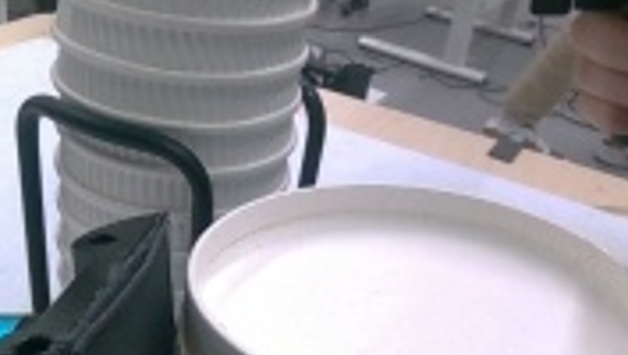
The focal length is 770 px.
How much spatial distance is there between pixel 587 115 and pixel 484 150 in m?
0.276

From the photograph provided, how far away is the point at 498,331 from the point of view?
8.8 centimetres

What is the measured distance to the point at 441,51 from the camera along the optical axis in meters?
3.067

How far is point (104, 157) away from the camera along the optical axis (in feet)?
0.760

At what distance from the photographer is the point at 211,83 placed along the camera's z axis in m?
0.219

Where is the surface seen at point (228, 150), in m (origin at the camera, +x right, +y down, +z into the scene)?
(-0.025, -0.007, 0.231)

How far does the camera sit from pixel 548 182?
1.921 ft

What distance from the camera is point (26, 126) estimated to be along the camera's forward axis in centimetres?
24.1

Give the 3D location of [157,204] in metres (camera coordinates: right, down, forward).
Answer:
(-0.047, 0.008, 0.233)

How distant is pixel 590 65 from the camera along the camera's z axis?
0.338m

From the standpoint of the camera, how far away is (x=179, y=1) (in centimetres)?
21.0

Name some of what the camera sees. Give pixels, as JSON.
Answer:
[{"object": "black wire holder", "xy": [33, 186]}]
